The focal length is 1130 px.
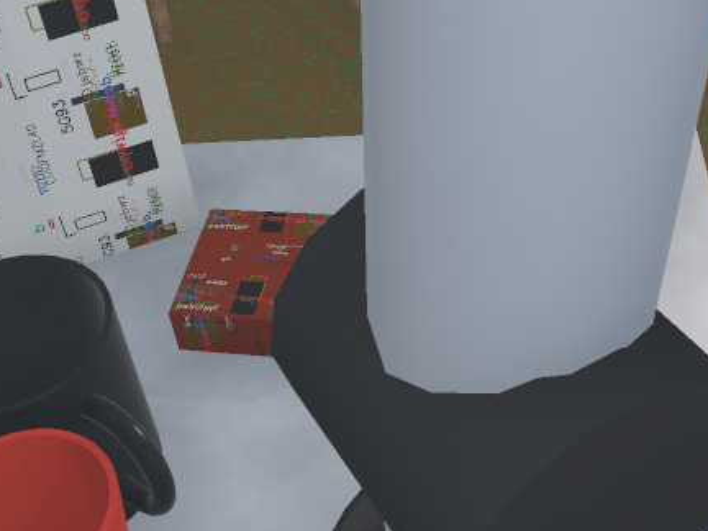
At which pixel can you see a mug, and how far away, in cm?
(23,353), 50.3 cm

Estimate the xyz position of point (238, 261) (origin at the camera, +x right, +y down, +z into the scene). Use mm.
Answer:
(-57, -2, 551)

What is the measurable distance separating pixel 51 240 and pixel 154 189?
0.060 meters

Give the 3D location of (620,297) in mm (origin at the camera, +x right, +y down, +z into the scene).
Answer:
(62, 8, 269)

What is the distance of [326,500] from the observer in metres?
0.477

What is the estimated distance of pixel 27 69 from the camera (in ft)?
1.698

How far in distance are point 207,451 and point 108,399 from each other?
0.252 ft

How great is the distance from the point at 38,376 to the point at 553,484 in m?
0.311

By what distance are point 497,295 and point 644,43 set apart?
0.067 meters

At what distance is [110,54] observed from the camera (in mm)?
530

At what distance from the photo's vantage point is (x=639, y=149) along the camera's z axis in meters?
0.240

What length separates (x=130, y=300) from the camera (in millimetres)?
578

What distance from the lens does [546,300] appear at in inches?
10.27

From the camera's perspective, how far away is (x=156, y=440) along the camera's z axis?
49.4cm

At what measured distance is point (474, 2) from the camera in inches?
8.48
